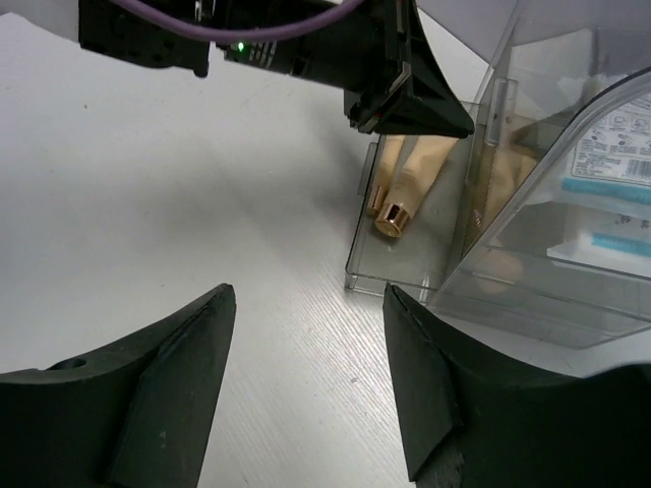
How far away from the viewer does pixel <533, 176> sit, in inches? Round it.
7 in.

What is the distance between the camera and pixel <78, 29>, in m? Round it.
0.23 m.

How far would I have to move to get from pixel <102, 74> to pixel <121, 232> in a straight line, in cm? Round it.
26 cm.

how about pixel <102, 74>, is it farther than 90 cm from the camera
No.

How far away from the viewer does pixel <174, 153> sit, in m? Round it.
0.49 m.

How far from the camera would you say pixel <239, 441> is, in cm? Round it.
36 cm.

